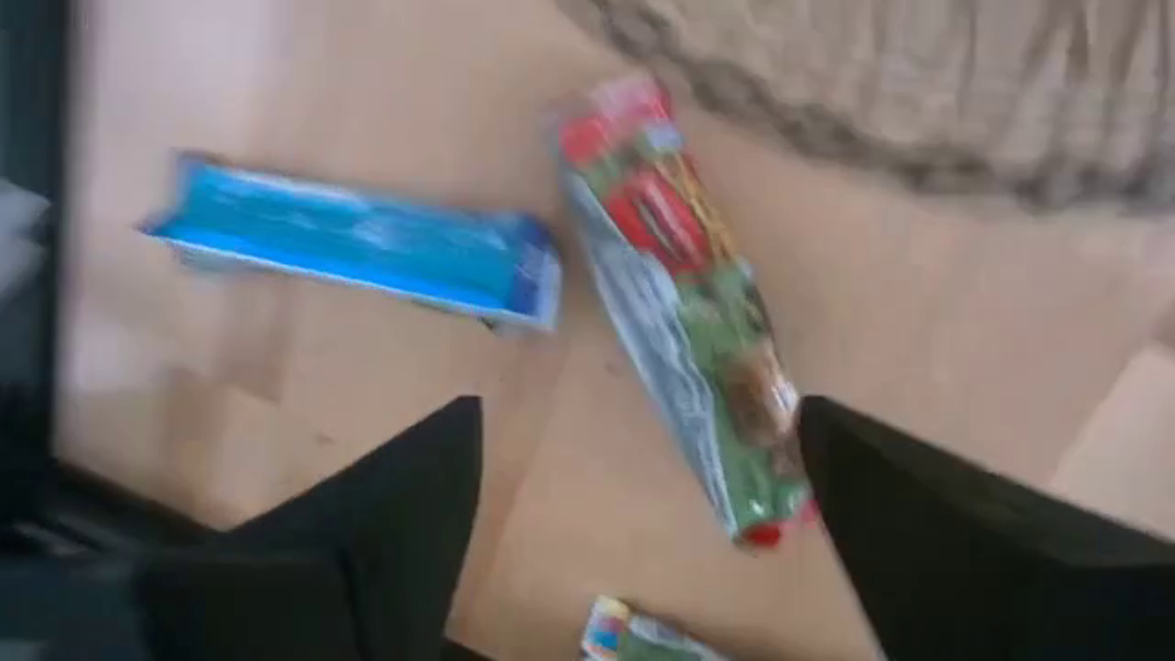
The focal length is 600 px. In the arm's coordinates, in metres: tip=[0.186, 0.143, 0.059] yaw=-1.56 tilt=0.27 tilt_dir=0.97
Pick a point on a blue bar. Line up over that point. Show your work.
Blue bar: at (349, 239)
Going straight down, the gripper lands at: (669, 356)
Offset right in the image ≈ -0.089 m
Offset up in the image ≈ 0.030 m
Image right, in the arm's axes = (cos(yaw), sin(yaw)) = (cos(-1.56), sin(-1.56)) = (0.011, -1.000)
Image up, in the arm's axes = (-sin(yaw), cos(yaw)) = (1.000, 0.011)
Move = offset right * image right + offset up * image up = -0.089 * (0.011, -1.000) + 0.030 * (1.000, 0.011) = (0.029, 0.089) m
New position = tip + move = (0.186, 0.143) + (0.029, 0.089) = (0.215, 0.232) m
Distance to move = sqrt(0.029^2 + 0.089^2) = 0.094 m
Lined up already (within 0.02 m)? 0.094 >= 0.02, so no
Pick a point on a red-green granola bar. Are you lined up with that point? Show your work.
Red-green granola bar: at (689, 314)
Going straight down, the gripper lands at: (669, 356)
Offset right in the image ≈ 0.005 m
Offset up in the image ≈ 0.011 m
Image right, in the arm's axes = (cos(yaw), sin(yaw)) = (cos(-1.56), sin(-1.56)) = (0.011, -1.000)
Image up, in the arm's axes = (-sin(yaw), cos(yaw)) = (1.000, 0.011)
Move = offset right * image right + offset up * image up = 0.005 * (0.011, -1.000) + 0.011 * (1.000, 0.011) = (0.011, -0.005) m
New position = tip + move = (0.186, 0.143) + (0.011, -0.005) = (0.197, 0.138) m
Distance to move = sqrt(0.011^2 + (-0.005)^2) = 0.012 m
Lined up (within 0.02 m)? 0.012 < 0.02, so yes
